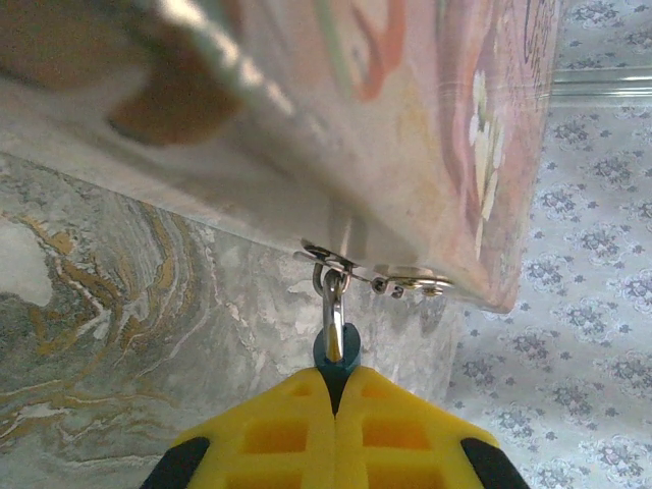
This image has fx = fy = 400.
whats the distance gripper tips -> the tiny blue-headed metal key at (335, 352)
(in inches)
About 0.6 in

